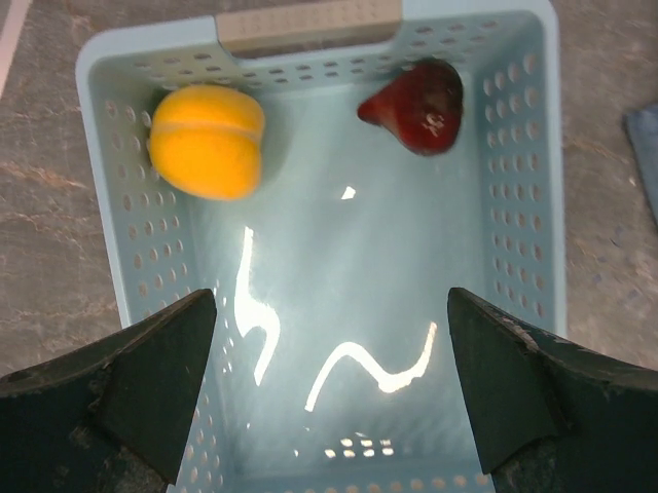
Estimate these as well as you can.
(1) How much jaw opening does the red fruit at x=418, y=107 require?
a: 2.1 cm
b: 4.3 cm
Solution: b
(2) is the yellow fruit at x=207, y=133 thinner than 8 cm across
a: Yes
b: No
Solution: a
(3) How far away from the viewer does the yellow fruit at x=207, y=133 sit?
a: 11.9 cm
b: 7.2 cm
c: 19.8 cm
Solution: c
